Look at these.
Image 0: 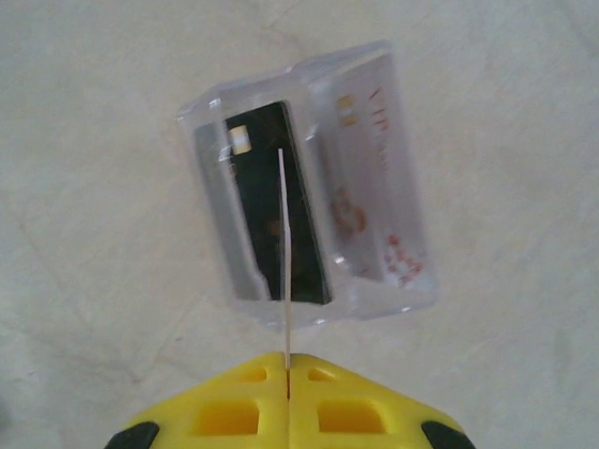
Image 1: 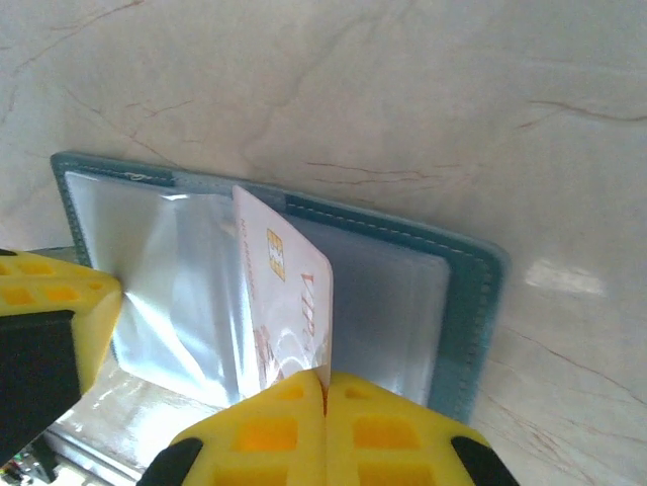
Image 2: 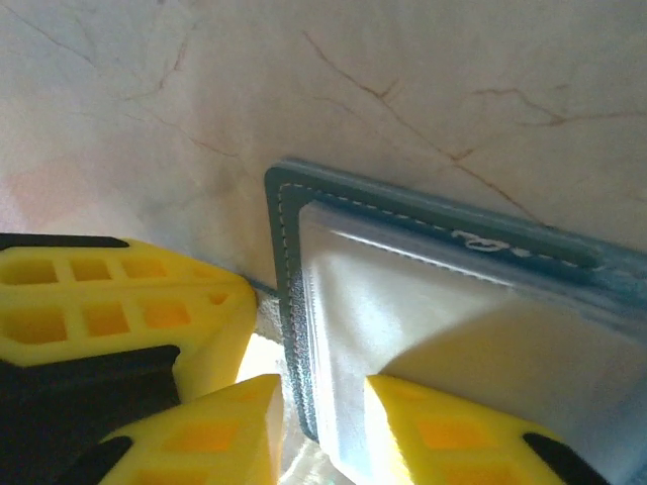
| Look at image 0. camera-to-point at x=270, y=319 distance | 22.4 cm |
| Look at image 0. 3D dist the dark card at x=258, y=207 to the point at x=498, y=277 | 15.5 cm |
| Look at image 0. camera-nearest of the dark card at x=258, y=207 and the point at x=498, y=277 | The dark card at x=258, y=207 |
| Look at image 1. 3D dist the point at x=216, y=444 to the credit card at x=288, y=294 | 4.5 cm |
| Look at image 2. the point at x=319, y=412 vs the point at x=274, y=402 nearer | The point at x=274, y=402 |
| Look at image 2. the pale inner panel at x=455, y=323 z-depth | 6.7 cm |
